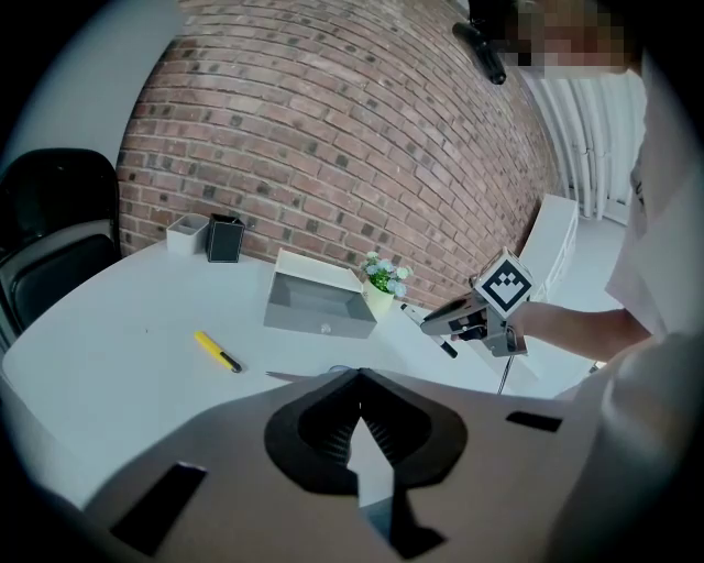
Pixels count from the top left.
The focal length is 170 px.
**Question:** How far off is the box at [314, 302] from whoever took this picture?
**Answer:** 17in

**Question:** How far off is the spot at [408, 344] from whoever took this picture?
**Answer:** 18in

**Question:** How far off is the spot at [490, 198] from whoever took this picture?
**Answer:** 27in

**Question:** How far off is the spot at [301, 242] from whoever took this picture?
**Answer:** 22in

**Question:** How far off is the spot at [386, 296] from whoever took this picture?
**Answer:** 21in

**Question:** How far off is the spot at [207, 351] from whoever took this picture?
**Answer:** 7in

